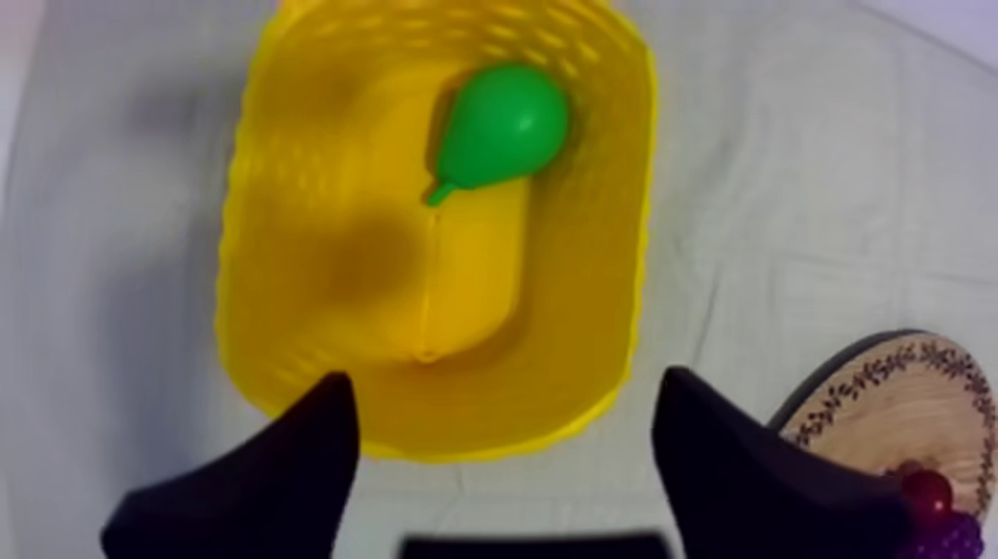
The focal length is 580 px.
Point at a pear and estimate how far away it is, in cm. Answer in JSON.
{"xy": [505, 124], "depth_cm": 29.1}
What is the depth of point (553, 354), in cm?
32.0
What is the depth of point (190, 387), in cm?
34.4
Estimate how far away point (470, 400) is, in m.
0.301
